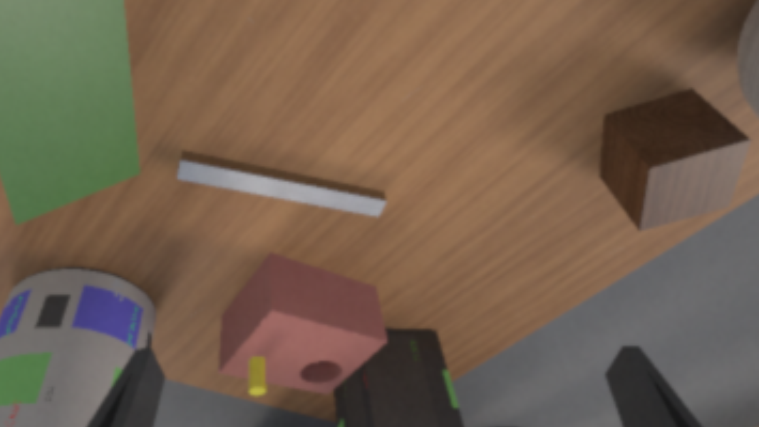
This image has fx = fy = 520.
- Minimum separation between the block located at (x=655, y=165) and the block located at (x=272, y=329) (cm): 13.5
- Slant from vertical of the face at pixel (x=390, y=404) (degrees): 0
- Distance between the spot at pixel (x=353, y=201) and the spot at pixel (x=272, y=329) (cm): 7.7
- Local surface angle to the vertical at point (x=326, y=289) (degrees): 0
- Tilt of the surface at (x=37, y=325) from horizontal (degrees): 90
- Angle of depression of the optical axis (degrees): 45
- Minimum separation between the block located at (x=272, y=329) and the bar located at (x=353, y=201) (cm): 4.5
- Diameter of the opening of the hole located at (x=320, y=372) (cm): 2.4
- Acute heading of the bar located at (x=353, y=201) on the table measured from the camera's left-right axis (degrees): 23
